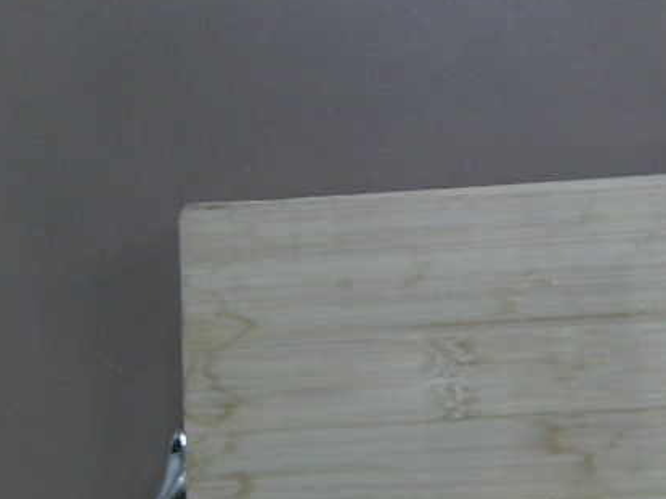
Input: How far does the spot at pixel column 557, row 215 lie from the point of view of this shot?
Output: The depth is 20.1 cm.
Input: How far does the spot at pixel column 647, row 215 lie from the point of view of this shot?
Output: Close to 19.8 cm.
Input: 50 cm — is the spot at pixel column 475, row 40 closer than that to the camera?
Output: yes
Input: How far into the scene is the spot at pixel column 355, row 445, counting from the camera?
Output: 19.7 cm from the camera.
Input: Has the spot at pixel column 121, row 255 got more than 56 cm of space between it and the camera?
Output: no
